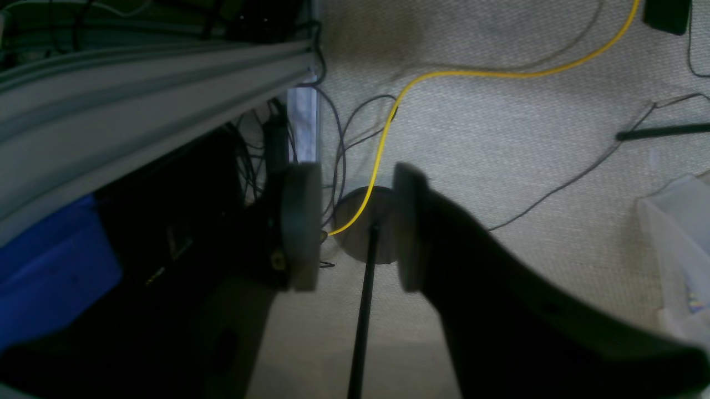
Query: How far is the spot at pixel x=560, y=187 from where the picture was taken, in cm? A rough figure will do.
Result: around 55 cm
